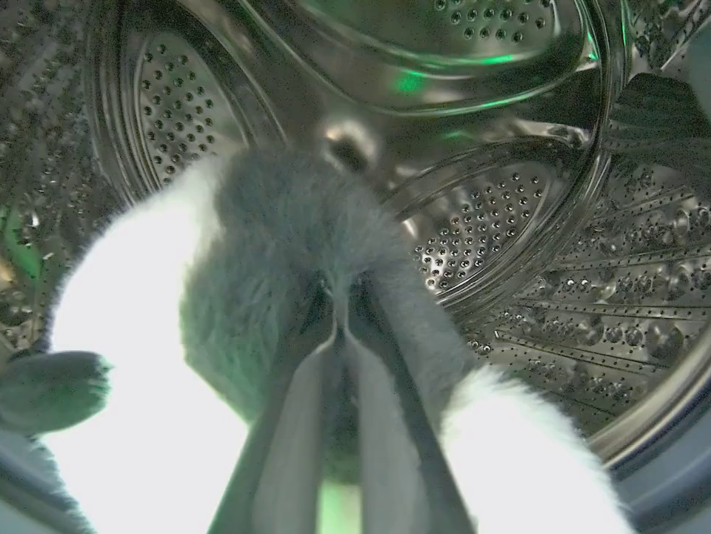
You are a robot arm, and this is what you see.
> which one closer to camera, the point at (509, 159) or the point at (402, 33)?
[A] the point at (402, 33)
[B] the point at (509, 159)
[A] the point at (402, 33)
> Say how far the point at (477, 44) is from the point at (551, 144).
[A] 13.3 centimetres
[B] 6.7 centimetres
[C] 3.4 centimetres
[A] 13.3 centimetres
> Give the depth of the point at (477, 44) relative to the camera.
[A] 69.7 centimetres
[B] 303.2 centimetres
[C] 33.4 centimetres
[D] 145.4 centimetres
[C] 33.4 centimetres
> What's the depth of the point at (551, 144) in this frame?
[A] 38.4 centimetres
[B] 57.1 centimetres
[A] 38.4 centimetres
> What's the as-the-crow-flies distance from the point at (402, 33) to the point at (434, 106)?
[A] 7.4 centimetres
[B] 13.6 centimetres
[A] 7.4 centimetres
> At what distance from the camera does the point at (431, 130) appear?
[A] 13.5 centimetres
[B] 64.0 centimetres
[C] 22.7 centimetres
[D] 38.1 centimetres
[D] 38.1 centimetres
> What's the camera's distance to the point at (434, 106)?
[A] 19.1 centimetres
[B] 10.0 centimetres
[C] 36.5 centimetres
[D] 69.8 centimetres
[C] 36.5 centimetres
> How far away does the point at (386, 137) sit from the point where this was shot?
[A] 8.1 centimetres
[B] 17.7 centimetres
[C] 38.7 centimetres
[C] 38.7 centimetres
